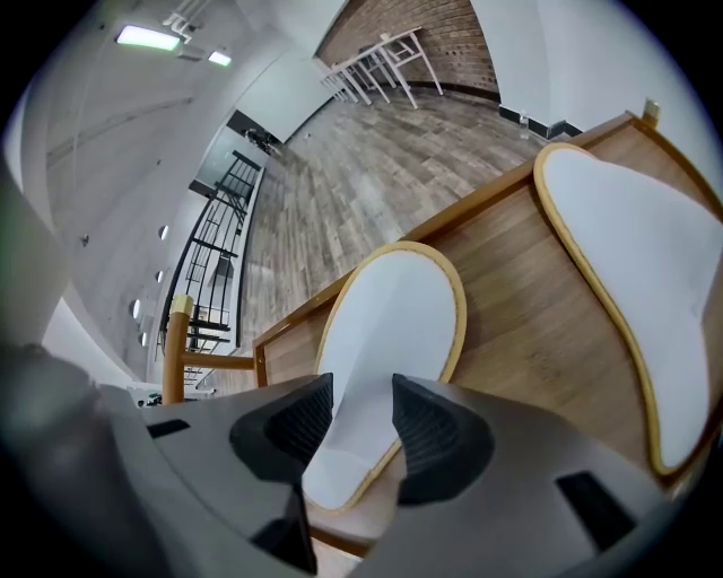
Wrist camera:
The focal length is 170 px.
Taking pixel (294,286) as the closer one, how much farther is pixel (240,292)? Tell me briefly. 837 millimetres more distance.
Next: pixel (445,206) or pixel (244,318), which is closer to the camera? Tell me briefly. Going with pixel (445,206).
Hey, which is nearer the camera, pixel (385,199) or pixel (299,329)? Answer in a sentence. Pixel (299,329) is closer to the camera.
